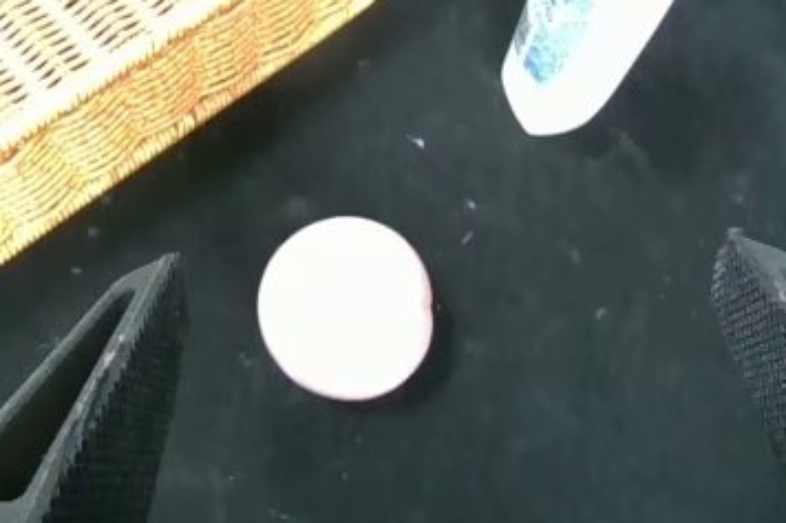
width (the pink ball located at column 345, row 287): 63mm
